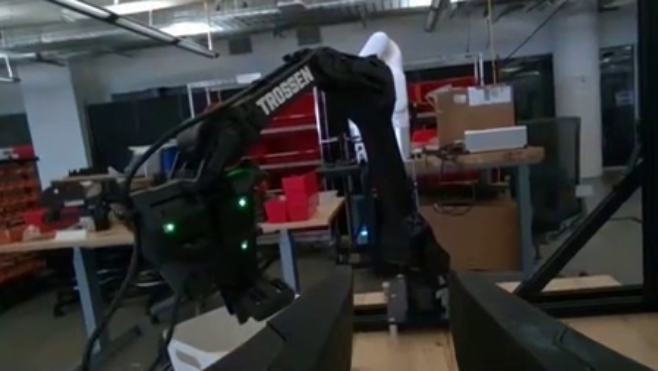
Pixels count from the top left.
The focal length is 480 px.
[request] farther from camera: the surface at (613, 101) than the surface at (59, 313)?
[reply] yes
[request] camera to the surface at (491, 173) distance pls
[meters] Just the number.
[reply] 2.6
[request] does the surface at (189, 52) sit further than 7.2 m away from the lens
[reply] no
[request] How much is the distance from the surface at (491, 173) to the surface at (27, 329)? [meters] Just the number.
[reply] 3.6
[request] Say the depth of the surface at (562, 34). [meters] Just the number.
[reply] 4.9
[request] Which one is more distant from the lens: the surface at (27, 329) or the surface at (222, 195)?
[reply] surface at (27, 329)
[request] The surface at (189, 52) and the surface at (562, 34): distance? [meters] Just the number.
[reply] 4.0
